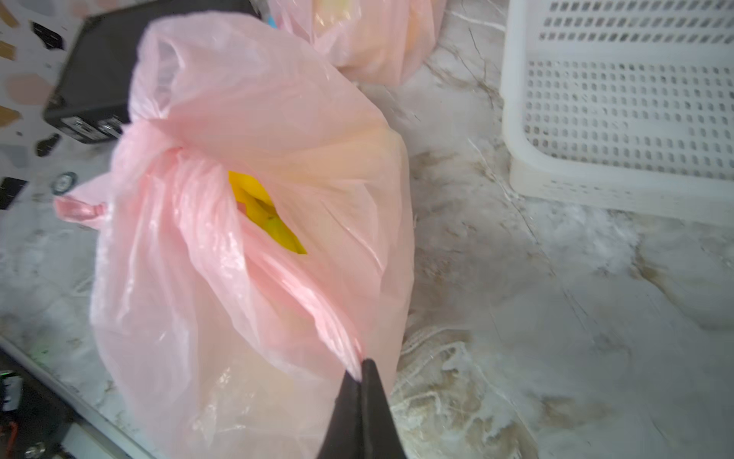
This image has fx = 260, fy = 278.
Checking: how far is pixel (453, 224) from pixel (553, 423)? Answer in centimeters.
roughly 18.1 centimeters
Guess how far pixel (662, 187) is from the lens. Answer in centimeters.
roughly 15.9 centimeters
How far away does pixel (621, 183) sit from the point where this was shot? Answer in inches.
roughly 6.5 inches
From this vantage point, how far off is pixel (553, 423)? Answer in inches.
roughly 8.5 inches
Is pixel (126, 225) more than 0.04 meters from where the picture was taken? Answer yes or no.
yes
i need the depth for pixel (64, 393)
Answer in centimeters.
roughly 30.0 centimeters
